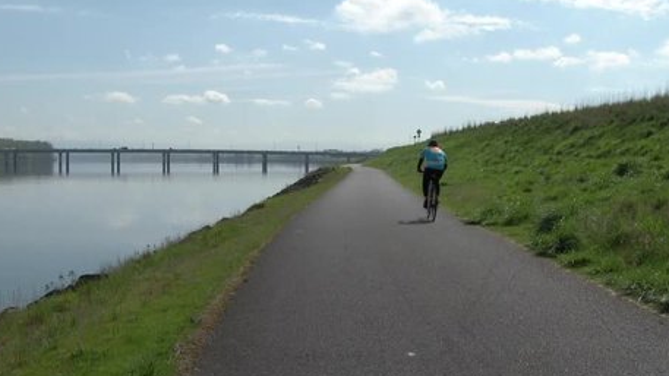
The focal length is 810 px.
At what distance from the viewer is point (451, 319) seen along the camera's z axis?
8.40 m

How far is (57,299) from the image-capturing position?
16.5 m

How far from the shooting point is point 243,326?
840cm

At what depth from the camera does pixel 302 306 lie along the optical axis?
368 inches

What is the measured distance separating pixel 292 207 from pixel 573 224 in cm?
1471

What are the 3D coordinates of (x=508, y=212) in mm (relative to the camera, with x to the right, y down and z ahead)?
(3811, 545, 17853)

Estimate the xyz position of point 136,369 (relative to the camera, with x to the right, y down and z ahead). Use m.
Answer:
(-1.68, 1.54, 6.92)

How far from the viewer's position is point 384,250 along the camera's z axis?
14.0 metres

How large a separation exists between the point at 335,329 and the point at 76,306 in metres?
8.28

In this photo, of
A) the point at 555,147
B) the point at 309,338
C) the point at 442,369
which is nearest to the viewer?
the point at 442,369

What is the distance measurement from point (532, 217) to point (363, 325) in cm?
969

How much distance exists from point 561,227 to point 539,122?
35474 mm

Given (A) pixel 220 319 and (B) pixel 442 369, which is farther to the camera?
(A) pixel 220 319

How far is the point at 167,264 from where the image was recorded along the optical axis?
17879mm

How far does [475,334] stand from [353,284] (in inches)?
125

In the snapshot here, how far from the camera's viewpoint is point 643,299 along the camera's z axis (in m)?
9.13

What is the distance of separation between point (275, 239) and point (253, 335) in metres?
8.56

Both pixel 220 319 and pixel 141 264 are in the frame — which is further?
pixel 141 264

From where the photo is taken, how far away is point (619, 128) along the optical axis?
3163cm

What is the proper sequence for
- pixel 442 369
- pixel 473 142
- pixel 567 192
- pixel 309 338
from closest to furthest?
pixel 442 369 < pixel 309 338 < pixel 567 192 < pixel 473 142

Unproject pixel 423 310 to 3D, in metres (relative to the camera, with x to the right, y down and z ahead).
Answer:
(0.98, 1.34, 8.92)

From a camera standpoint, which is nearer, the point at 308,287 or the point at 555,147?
the point at 308,287

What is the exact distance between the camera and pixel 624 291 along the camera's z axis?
378 inches
